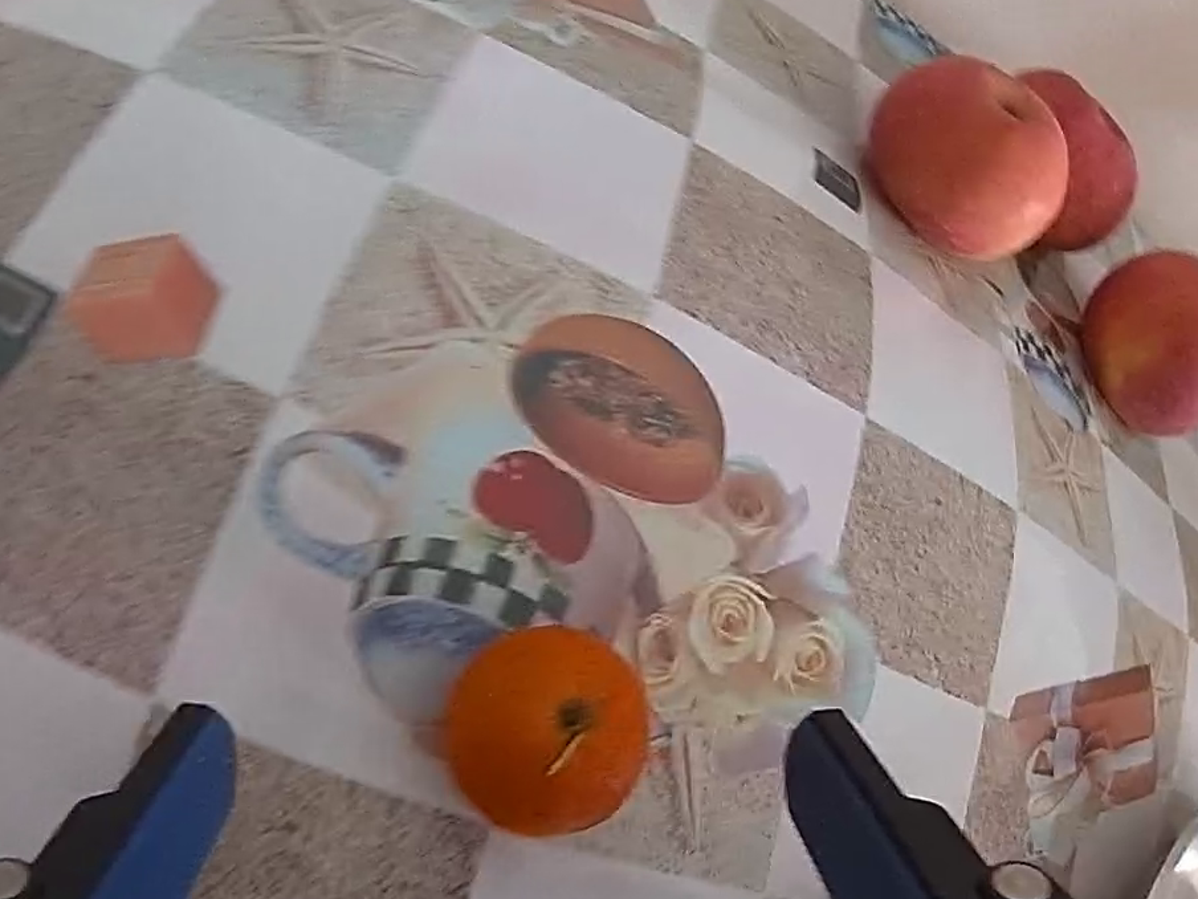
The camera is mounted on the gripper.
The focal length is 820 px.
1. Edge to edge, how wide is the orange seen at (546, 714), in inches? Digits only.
1.3
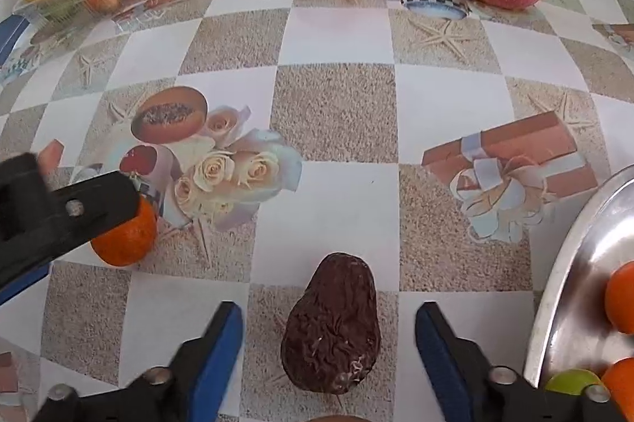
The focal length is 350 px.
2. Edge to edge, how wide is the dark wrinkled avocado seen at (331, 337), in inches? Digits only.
1.3
